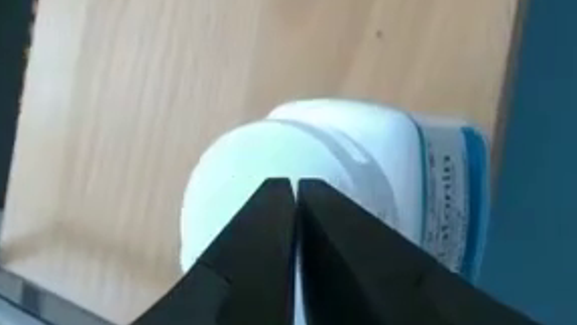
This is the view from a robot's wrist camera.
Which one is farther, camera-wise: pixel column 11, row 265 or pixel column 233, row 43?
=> Pixel column 11, row 265 is deeper.
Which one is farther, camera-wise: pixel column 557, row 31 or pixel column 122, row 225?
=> Pixel column 557, row 31 is deeper.
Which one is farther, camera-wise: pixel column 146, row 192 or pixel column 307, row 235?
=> Pixel column 146, row 192 is deeper.
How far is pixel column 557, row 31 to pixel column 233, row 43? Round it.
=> 17 centimeters or so.
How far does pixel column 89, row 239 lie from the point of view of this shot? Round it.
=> I'd say 26 centimeters.
